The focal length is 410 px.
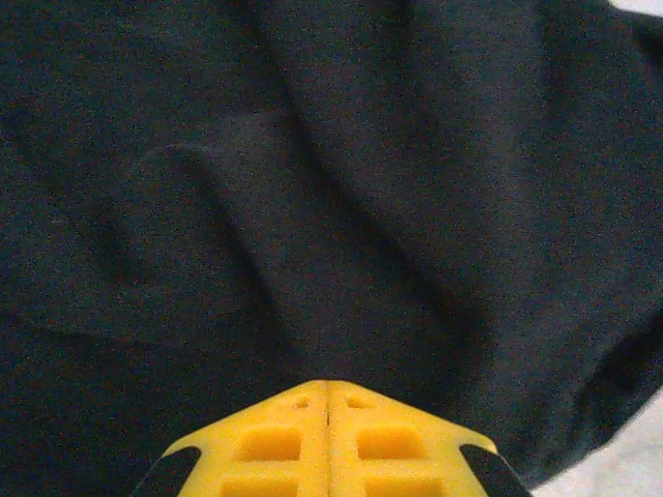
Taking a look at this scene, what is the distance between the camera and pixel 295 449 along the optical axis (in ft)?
0.230

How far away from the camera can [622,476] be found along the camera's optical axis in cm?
22.7

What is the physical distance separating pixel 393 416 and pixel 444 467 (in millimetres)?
15

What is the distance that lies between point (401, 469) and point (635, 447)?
26.2 centimetres

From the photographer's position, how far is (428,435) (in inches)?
2.62

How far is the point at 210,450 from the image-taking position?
62mm

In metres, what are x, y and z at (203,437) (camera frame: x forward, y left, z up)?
(0.066, 0.020, -0.031)

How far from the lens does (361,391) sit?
8.3 cm

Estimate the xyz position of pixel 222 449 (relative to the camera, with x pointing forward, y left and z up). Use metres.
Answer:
(0.063, 0.016, -0.031)

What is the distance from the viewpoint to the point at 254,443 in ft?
0.231

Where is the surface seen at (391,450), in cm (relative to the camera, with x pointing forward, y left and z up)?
(7.1, -1.2, -3.6)

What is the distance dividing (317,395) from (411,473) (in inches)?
1.11

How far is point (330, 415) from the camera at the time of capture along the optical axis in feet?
0.239

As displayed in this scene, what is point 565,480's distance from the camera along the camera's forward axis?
21.1cm

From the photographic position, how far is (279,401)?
0.259ft
